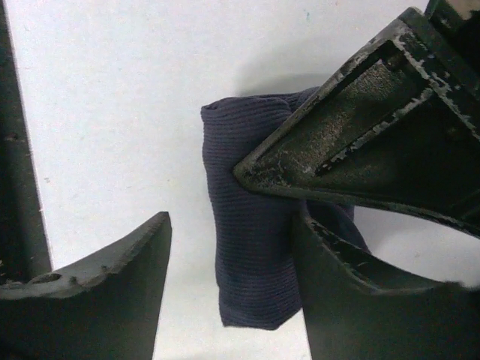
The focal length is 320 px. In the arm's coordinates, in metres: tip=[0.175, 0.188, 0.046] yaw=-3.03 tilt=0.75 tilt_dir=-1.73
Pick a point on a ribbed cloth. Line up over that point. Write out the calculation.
Ribbed cloth: at (256, 279)
Where the gripper would land: (230, 218)
Offset right in the picture ≈ 0.009 m
Offset up in the picture ≈ -0.026 m
Picture right, in the arm's axes = (cos(yaw), sin(yaw)) = (cos(-3.03), sin(-3.03)) = (-0.994, -0.111)
Picture up, in the arm's axes = (-sin(yaw), cos(yaw)) = (0.111, -0.994)
Move = offset right × picture right + offset up × picture up = 0.009 × (-0.994, -0.111) + (-0.026) × (0.111, -0.994) = (-0.012, 0.025) m
Goal = tip + move = (0.175, 0.188) + (-0.012, 0.025) = (0.163, 0.213) m
Distance to move = √((-0.012)² + 0.025²) = 0.028 m
Lined up before moving (within 0.02 m)? 0.028 ≥ 0.02, so no
